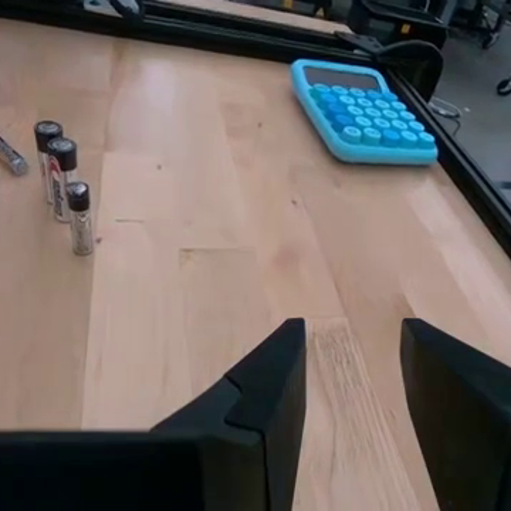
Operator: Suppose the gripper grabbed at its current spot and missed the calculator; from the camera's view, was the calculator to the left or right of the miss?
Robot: right
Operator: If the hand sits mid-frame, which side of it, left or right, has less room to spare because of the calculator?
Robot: right
